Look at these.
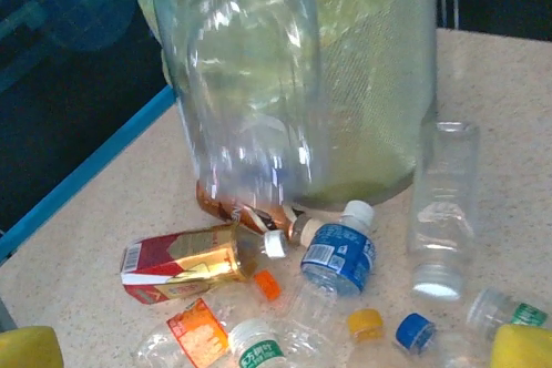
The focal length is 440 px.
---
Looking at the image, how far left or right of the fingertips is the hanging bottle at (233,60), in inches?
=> 1.1 in to the left
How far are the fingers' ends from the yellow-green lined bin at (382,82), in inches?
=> approximately 12.3 in
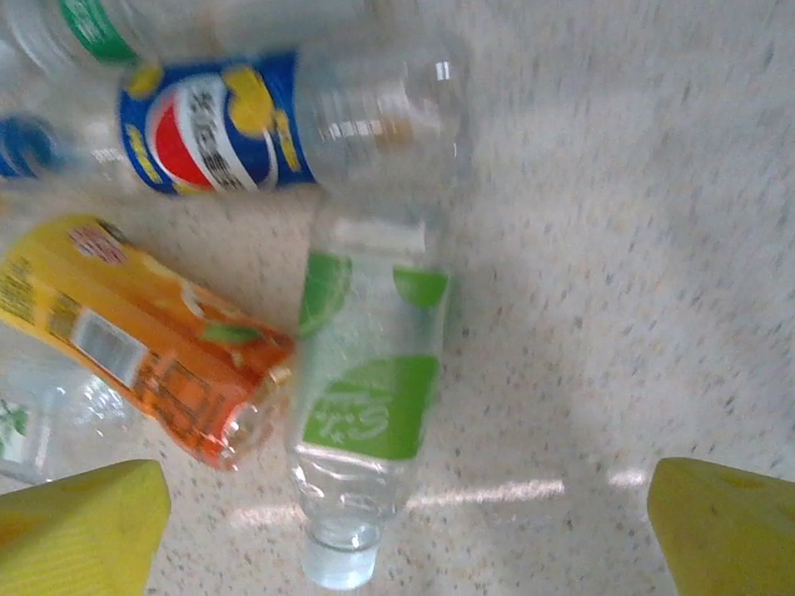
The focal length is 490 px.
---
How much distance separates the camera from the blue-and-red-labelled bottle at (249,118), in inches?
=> approximately 7.1 in
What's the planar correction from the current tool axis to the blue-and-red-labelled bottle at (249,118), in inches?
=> 2.3 in to the left, then 2.1 in up
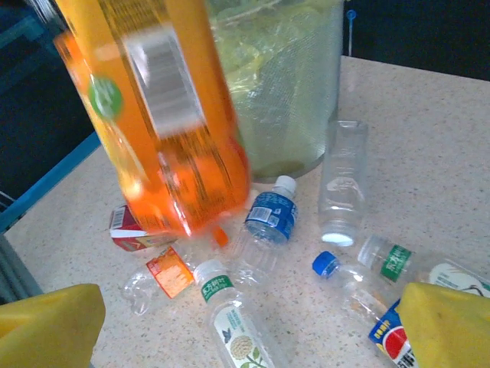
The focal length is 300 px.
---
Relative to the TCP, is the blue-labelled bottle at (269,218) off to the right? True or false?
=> true
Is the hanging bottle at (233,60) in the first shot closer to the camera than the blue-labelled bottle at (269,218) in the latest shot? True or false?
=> true
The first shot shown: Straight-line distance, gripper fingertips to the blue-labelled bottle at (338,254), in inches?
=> approximately 12.2 in
